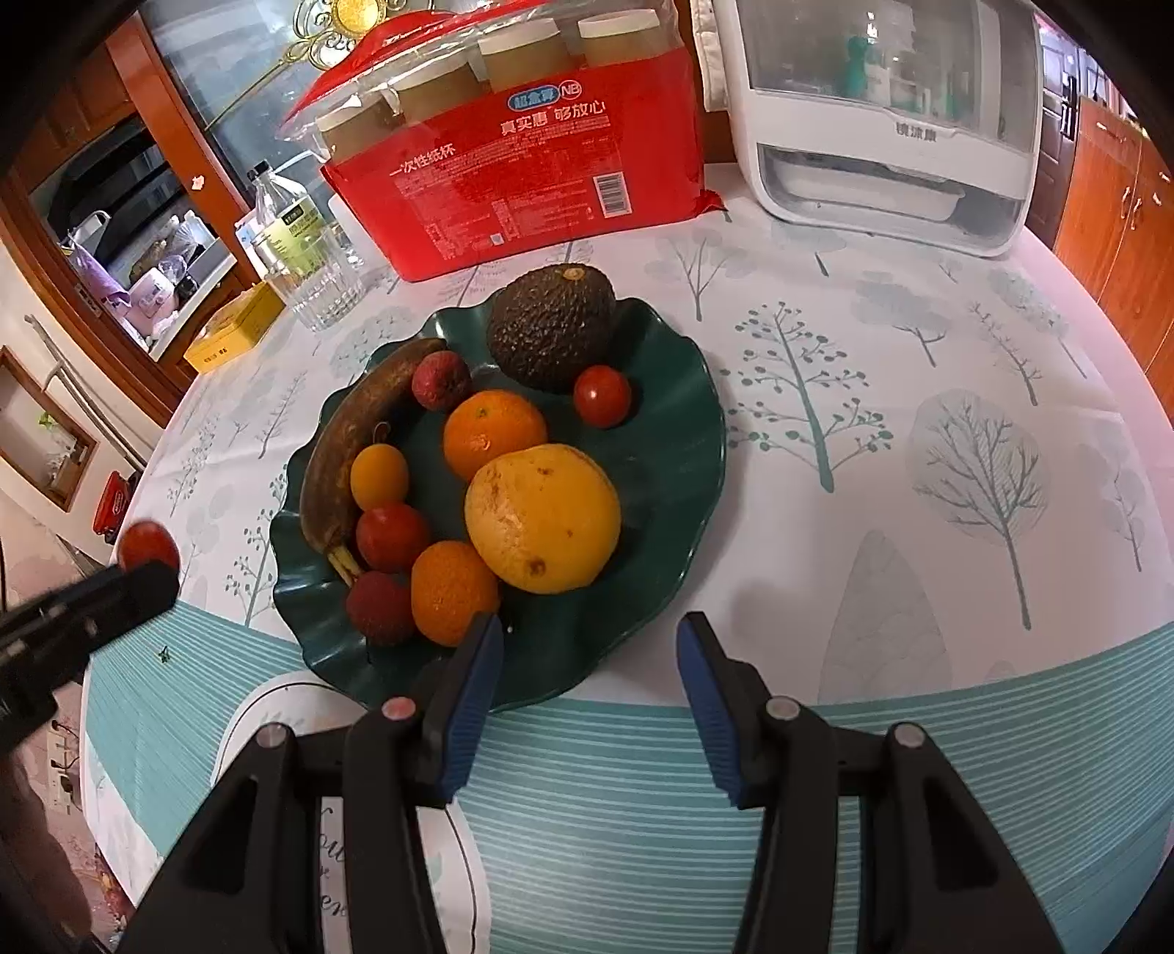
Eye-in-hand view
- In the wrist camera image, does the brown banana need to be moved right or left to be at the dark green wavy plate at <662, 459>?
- Right.
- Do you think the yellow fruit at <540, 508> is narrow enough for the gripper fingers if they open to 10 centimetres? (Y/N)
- Y.
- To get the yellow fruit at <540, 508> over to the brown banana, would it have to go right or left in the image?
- Left.
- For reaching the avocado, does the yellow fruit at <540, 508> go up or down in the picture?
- Up.
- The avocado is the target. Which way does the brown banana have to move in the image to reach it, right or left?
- Right.
